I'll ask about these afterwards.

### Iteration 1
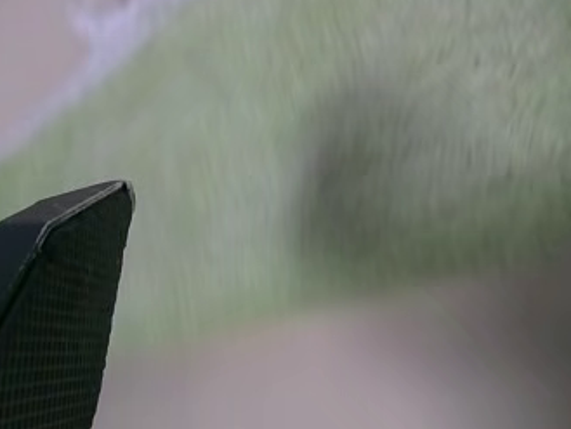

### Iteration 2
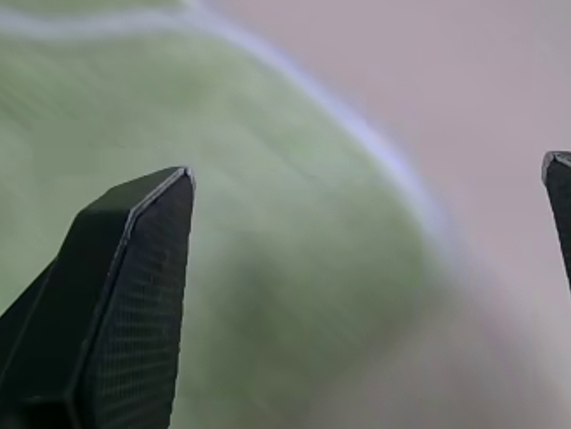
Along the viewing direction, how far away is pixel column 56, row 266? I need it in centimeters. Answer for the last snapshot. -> 7 centimeters.
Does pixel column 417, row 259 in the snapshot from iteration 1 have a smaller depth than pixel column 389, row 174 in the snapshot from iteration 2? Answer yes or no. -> Yes.
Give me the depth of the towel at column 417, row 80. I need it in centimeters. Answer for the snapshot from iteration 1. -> 11 centimeters.
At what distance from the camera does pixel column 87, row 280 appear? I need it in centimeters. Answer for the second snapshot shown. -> 7 centimeters.
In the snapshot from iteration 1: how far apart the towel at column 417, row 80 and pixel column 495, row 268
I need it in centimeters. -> 3 centimeters.
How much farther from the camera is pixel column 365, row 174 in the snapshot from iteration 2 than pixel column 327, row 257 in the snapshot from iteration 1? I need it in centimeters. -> 9 centimeters.
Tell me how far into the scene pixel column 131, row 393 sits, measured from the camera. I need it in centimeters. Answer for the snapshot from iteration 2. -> 7 centimeters.
